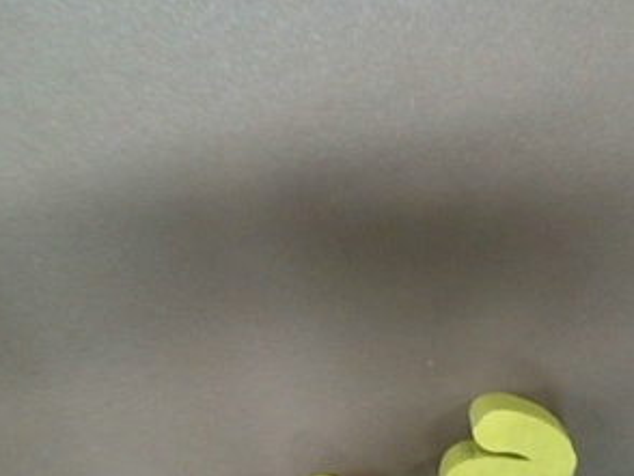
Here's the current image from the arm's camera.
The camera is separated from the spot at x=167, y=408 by 14.6 cm.
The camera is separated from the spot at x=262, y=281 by 14.0 cm.
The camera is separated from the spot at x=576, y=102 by 13.0 cm.
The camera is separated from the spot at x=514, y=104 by 13.1 cm.
